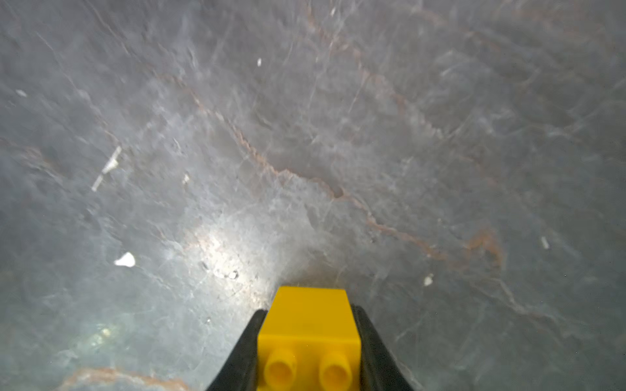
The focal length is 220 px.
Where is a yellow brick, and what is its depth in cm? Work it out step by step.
Location: (309, 341)
Endpoints: (258, 338), (359, 338)
Size in pixels = 359 - 258 = 101 px
Real size ≈ 3.3 cm
Distance from the camera = focal length * real size / size in pixels = 220 * 3.3 / 101 = 7.2 cm
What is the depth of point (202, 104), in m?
0.107
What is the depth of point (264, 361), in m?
0.070
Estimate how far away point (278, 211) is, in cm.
10.5
